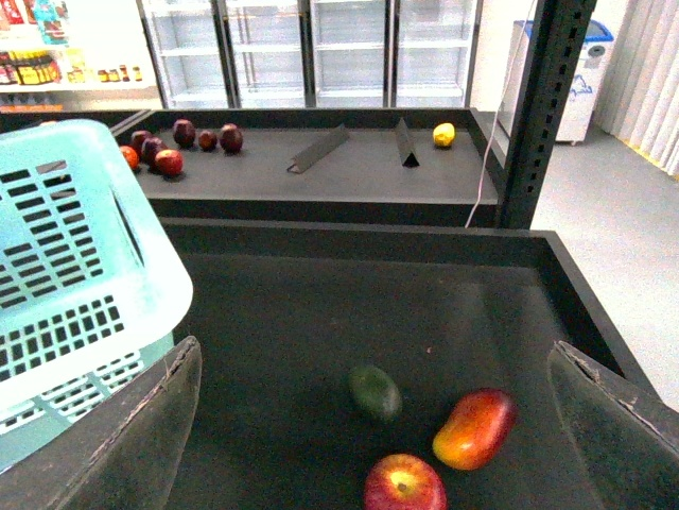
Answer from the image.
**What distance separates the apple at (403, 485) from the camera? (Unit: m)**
Approximately 0.408 m.

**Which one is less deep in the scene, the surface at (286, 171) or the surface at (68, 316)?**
The surface at (68, 316) is the nearer one.

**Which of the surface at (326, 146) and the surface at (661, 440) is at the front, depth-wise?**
The surface at (661, 440) sits closer.

